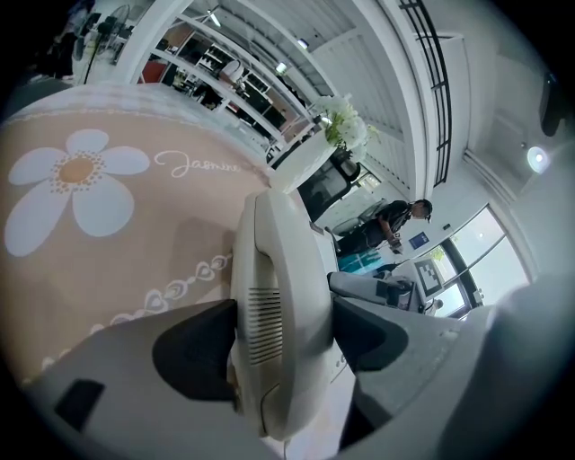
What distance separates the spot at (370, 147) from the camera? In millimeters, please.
about 3291 millimeters
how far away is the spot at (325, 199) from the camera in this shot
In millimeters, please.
about 1063 millimeters
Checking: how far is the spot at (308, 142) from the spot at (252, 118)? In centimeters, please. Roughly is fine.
about 212 centimeters
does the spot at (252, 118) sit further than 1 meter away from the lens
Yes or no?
yes
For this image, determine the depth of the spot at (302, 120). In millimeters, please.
about 1535 millimeters
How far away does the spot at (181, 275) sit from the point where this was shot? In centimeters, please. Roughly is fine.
about 10 centimeters
